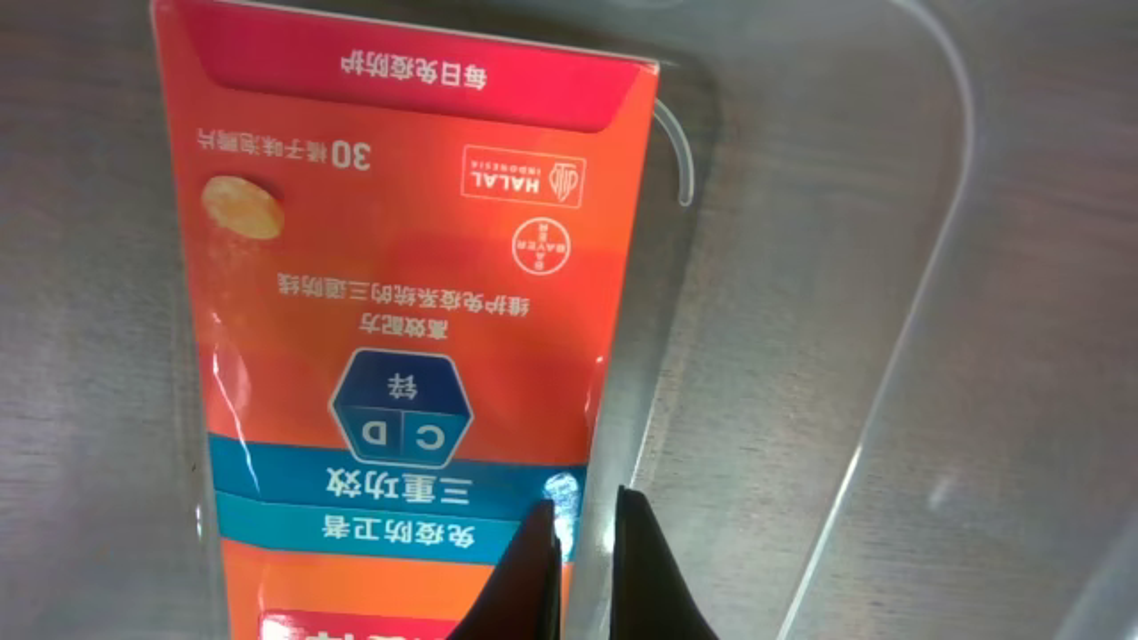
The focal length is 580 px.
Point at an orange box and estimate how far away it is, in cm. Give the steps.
Location: (409, 159)
Edge pixels: (194, 319), (614, 319)
Apparent span = 614 - 194 = 420 px
Physical span: about 6.8 cm
Distance = focal length * physical span / apparent span = 580 * 6.8 / 420 = 9.4 cm
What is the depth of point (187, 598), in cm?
16.4
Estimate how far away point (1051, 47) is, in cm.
12.7
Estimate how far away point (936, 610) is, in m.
0.188
